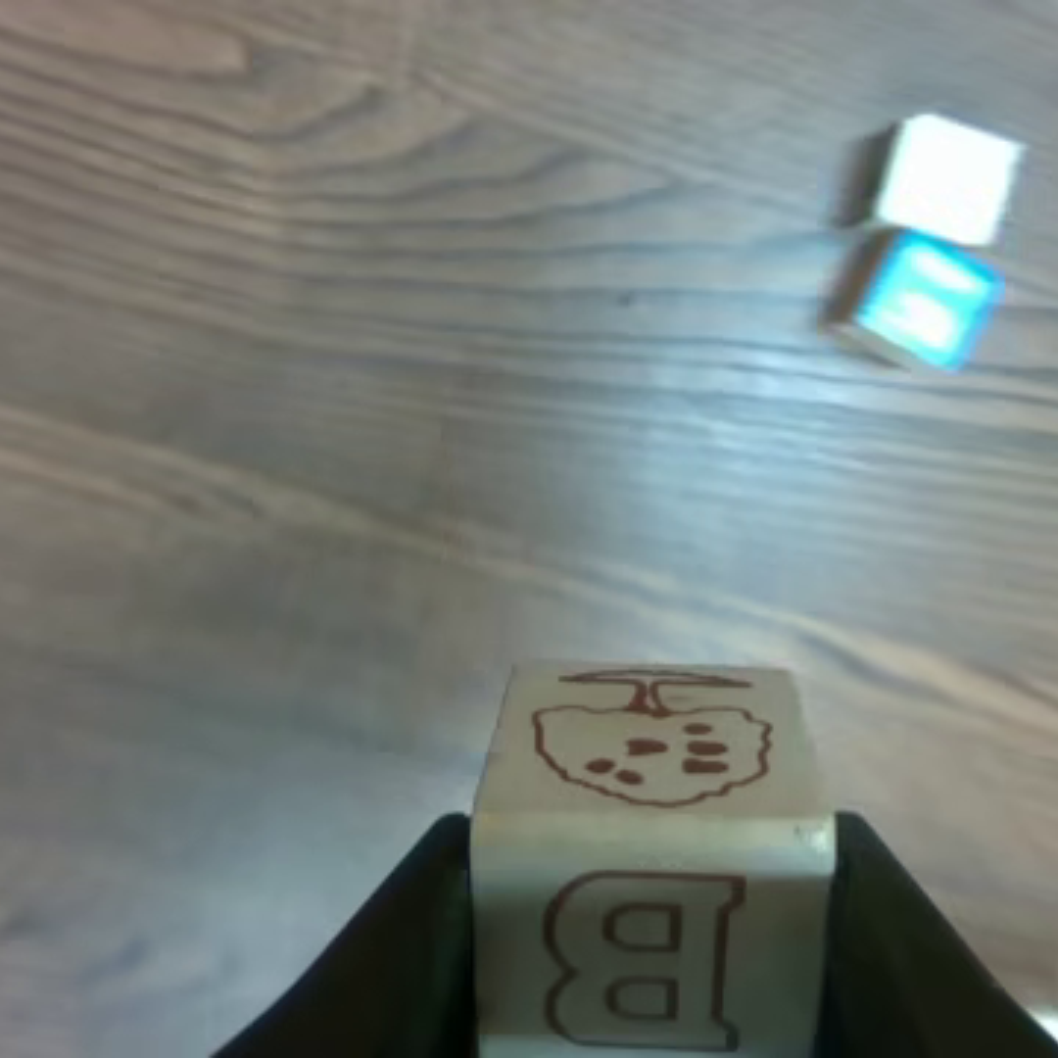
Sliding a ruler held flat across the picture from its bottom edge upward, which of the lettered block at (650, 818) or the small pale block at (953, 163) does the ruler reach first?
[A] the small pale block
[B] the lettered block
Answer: B
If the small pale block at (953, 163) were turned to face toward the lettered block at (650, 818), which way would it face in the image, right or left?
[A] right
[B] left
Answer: B
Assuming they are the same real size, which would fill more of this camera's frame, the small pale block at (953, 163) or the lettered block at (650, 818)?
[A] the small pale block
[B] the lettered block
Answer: B
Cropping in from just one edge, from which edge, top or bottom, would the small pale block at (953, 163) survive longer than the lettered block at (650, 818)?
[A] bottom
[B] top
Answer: A
